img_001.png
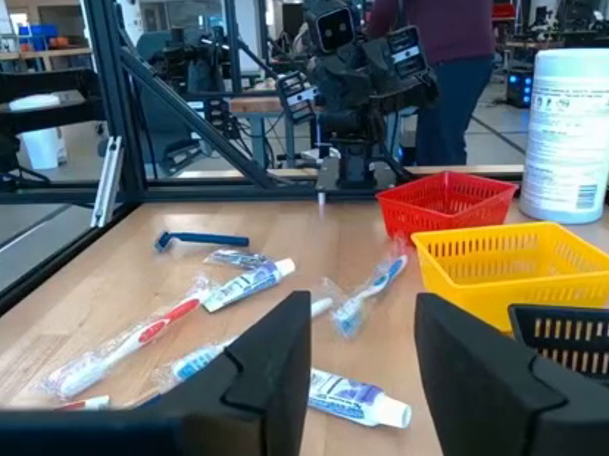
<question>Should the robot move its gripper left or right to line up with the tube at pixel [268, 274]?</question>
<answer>left</answer>
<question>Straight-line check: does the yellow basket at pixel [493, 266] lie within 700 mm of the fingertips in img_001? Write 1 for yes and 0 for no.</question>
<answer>1</answer>
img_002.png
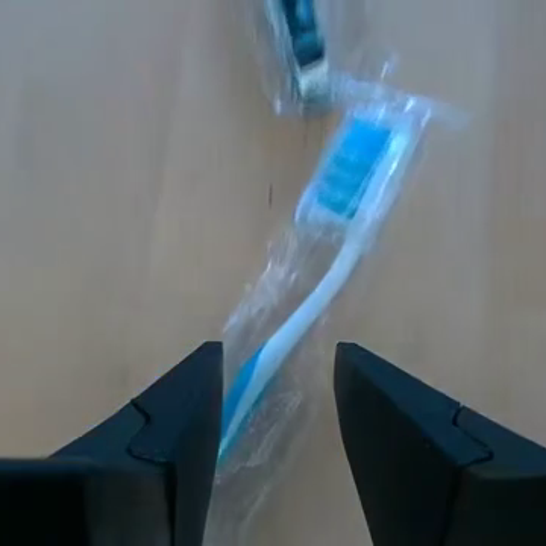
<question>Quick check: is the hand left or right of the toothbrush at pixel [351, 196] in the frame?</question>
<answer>left</answer>
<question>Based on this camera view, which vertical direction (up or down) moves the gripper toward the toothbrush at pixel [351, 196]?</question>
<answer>up</answer>
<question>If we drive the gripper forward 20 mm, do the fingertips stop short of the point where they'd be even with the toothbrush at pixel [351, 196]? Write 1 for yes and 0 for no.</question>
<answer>1</answer>
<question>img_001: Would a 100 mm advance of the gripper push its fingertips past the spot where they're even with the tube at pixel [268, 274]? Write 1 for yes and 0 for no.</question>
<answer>0</answer>
